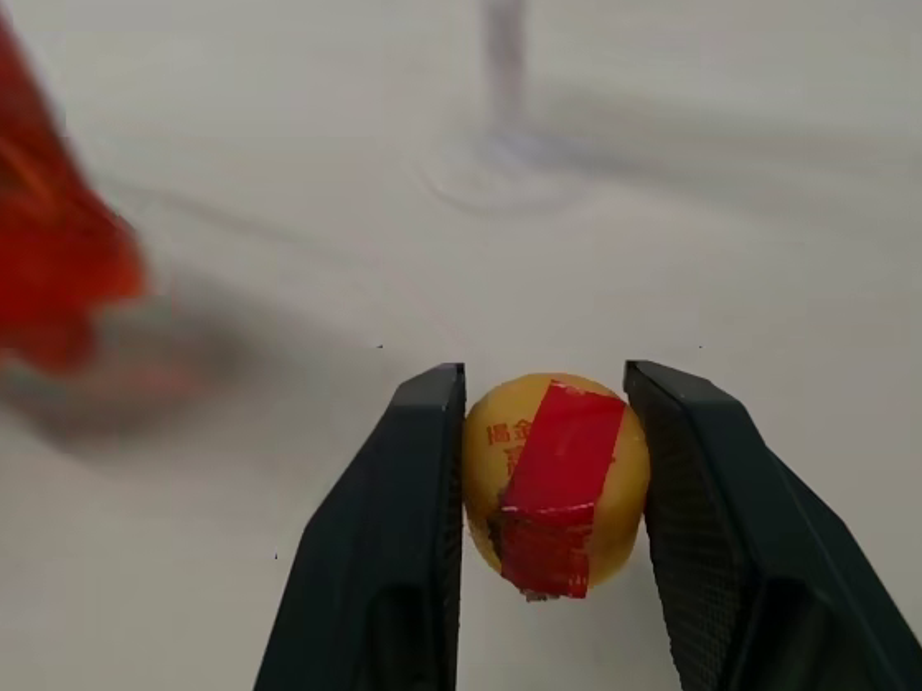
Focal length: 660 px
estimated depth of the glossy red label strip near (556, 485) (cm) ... 8
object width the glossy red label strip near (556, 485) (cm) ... 1
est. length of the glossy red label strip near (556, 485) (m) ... 0.03
